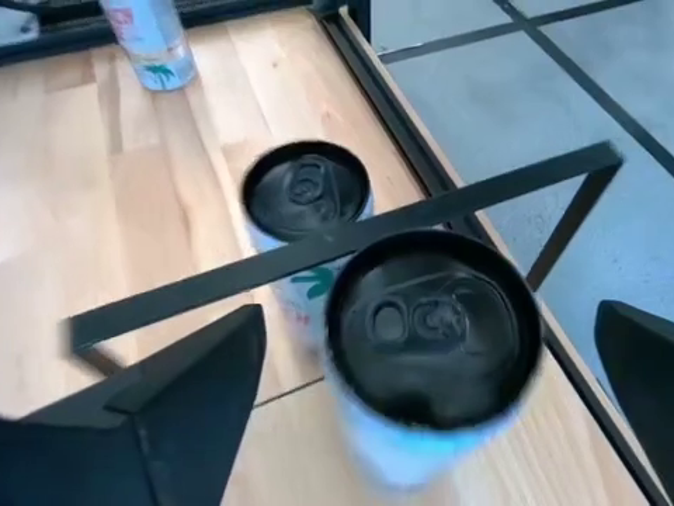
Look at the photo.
Find the true width of the pale canned beverage near (433, 318). I need it in cm. Answer: 5.3 cm
Between the pale canned beverage near (433, 318) and the can near (146, 23), which is at greater depth? Answer: the can
Measure how far the pale canned beverage near (433, 318) and the can near (146, 23) are from each other. I need it in cm. Answer: 41.1 cm
